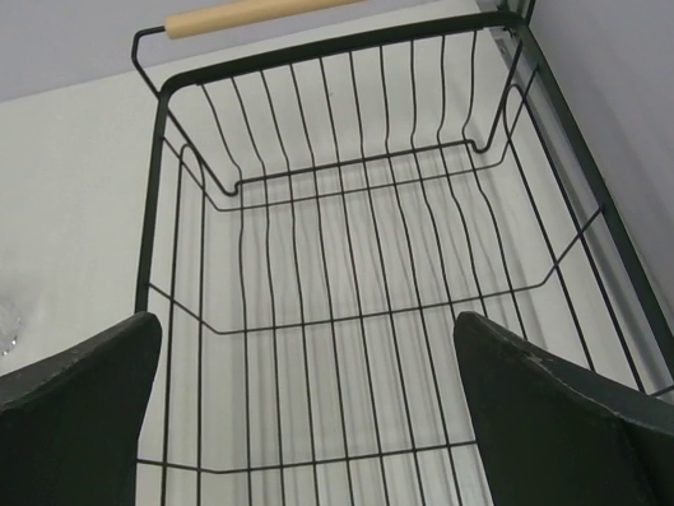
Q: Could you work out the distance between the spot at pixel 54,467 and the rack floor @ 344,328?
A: 37.3 cm
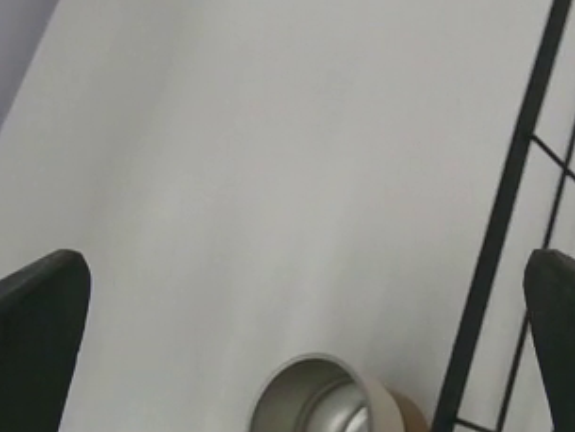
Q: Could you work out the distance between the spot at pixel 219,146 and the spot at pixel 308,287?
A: 17.7 cm
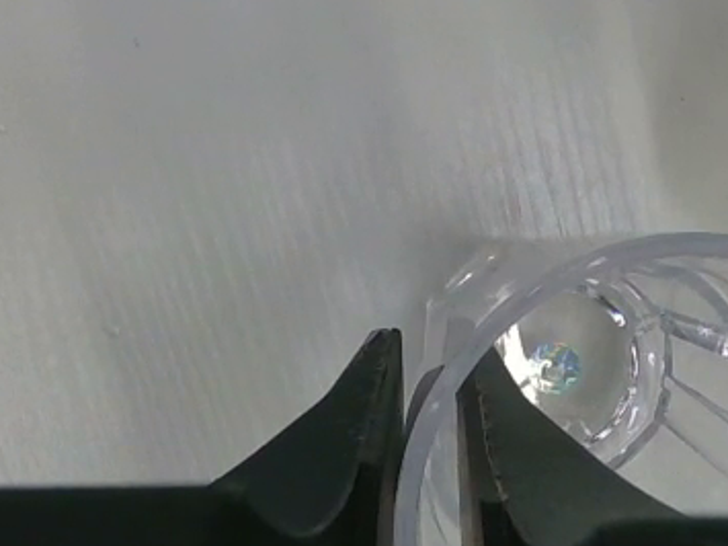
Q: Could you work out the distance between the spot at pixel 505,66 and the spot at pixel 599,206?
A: 4.3 cm
